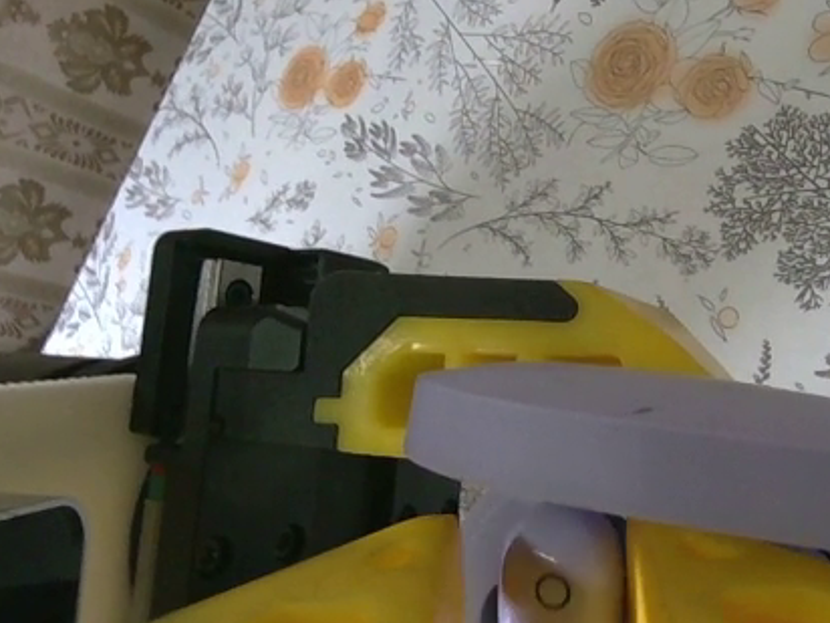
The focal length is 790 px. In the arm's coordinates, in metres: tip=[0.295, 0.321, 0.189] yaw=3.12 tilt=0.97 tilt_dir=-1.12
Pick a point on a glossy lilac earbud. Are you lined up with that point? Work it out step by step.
Glossy lilac earbud: at (550, 587)
Spot straight below the gripper: (545, 553)
Offset right in the image ≈ 0.001 m
Offset up in the image ≈ -0.004 m
Image right, in the arm's axes = (cos(yaw), sin(yaw)) = (cos(3.12), sin(3.12)) = (-1.000, 0.022)
Image up, in the arm's axes = (-sin(yaw), cos(yaw)) = (-0.022, -1.000)
Move = offset right * image right + offset up * image up = 0.001 * (-1.000, 0.022) + (-0.004) * (-0.022, -1.000) = (-0.001, 0.004) m
Goal = tip + move = (0.295, 0.321) + (-0.001, 0.004) = (0.294, 0.325) m
Distance to move = sqrt((-0.001)^2 + 0.004^2) = 0.004 m
Lined up (within 0.02 m)? 0.004 < 0.02, so yes
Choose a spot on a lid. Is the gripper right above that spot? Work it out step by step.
Lid: at (732, 456)
Spot straight below the gripper: (545, 553)
Offset right in the image ≈ 0.033 m
Offset up in the image ≈ 0.006 m
Image right, in the arm's axes = (cos(yaw), sin(yaw)) = (cos(3.12), sin(3.12)) = (-1.000, 0.022)
Image up, in the arm's axes = (-sin(yaw), cos(yaw)) = (-0.022, -1.000)
Move = offset right * image right + offset up * image up = 0.033 * (-1.000, 0.022) + 0.006 * (-0.022, -1.000) = (-0.033, -0.005) m
Goal = tip + move = (0.295, 0.321) + (-0.033, -0.005) = (0.262, 0.316) m
Distance to move = sqrt((-0.033)^2 + (-0.005)^2) = 0.033 m
Lined up (within 0.02 m)? 0.033 >= 0.02, so no
